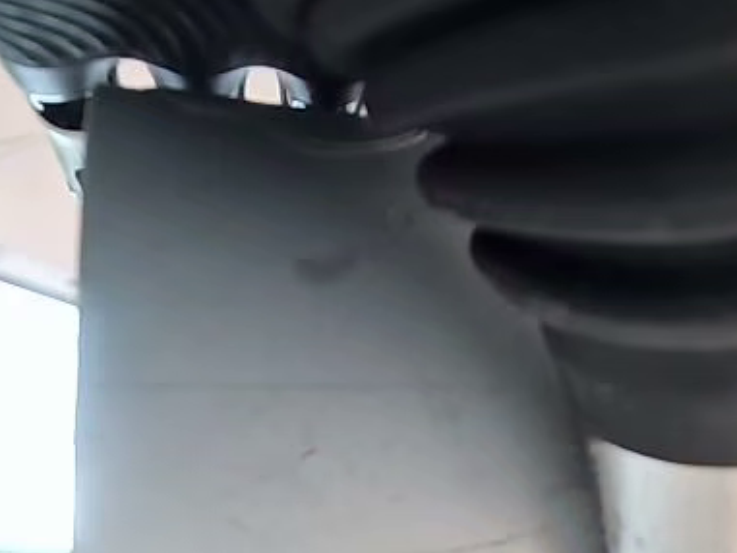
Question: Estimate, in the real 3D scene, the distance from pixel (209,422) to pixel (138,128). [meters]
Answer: 0.041

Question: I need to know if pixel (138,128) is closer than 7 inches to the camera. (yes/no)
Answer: yes

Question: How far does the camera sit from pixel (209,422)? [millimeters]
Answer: 72

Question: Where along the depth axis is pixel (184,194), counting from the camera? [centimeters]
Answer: 7.8

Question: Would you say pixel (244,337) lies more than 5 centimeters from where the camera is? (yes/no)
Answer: yes

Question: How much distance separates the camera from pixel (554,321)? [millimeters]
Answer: 66

